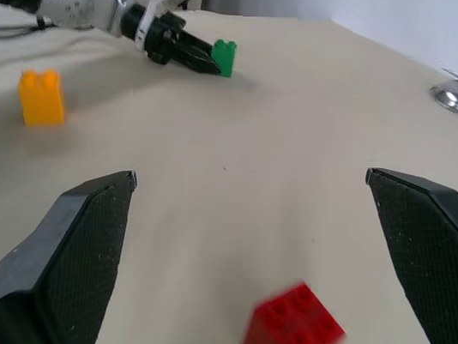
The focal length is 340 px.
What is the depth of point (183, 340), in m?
0.171
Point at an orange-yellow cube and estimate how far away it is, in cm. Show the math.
Position in the image: (41, 96)
Edges: (38, 74), (45, 125)
Span in pixels = sqrt((45 - 38)^2 + (125 - 74)^2) = 51 px
Actual span ≈ 4.6 cm
Depth = focal length * actual span / span in pixels = 340 * 4.6 / 51 = 30.7 cm
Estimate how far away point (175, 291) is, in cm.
19.2
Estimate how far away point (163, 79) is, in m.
0.429
